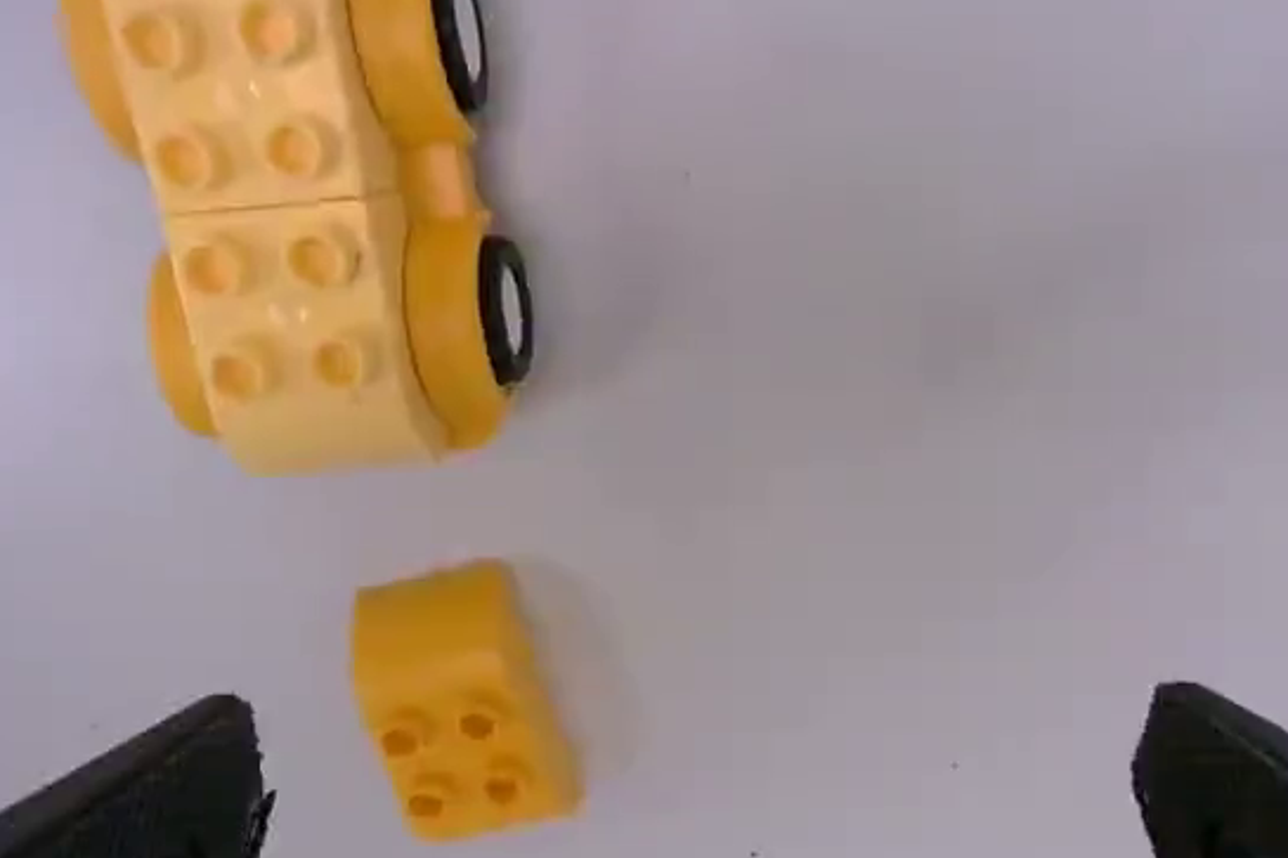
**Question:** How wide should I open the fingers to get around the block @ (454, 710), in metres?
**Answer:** My estimate is 0.036 m.

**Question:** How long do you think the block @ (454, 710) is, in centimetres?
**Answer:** Best guess, 5.5 cm.

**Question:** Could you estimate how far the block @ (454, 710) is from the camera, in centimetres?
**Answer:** I'd say 18.2 cm.

